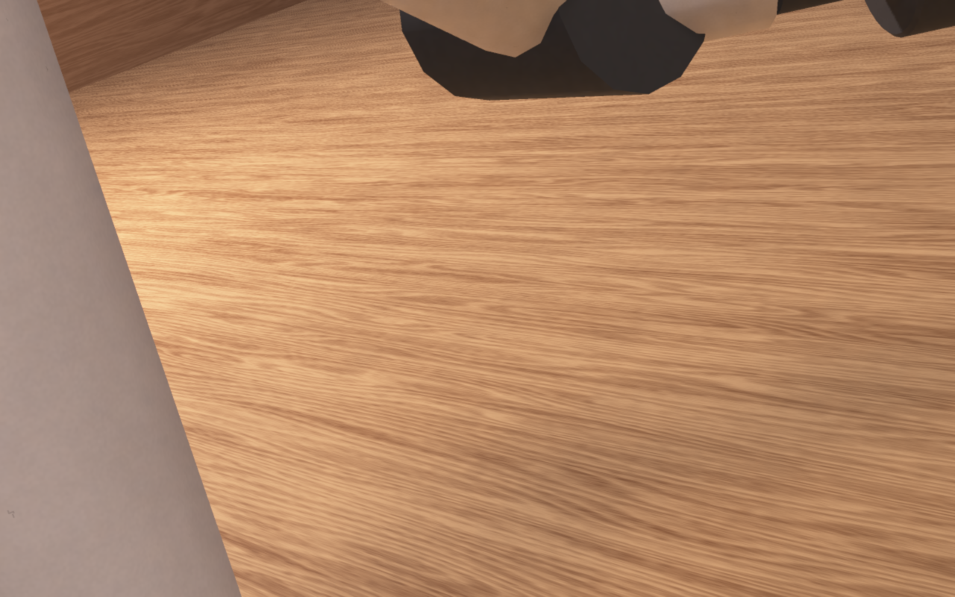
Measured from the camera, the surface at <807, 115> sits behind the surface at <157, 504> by 104 centimeters.
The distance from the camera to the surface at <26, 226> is 19 centimeters.
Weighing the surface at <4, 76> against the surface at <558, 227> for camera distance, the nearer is the surface at <4, 76>.
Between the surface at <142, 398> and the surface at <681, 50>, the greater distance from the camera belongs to the surface at <681, 50>.
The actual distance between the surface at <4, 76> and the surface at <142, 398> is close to 5 centimeters.
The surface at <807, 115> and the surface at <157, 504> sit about 112 centimeters from each other.
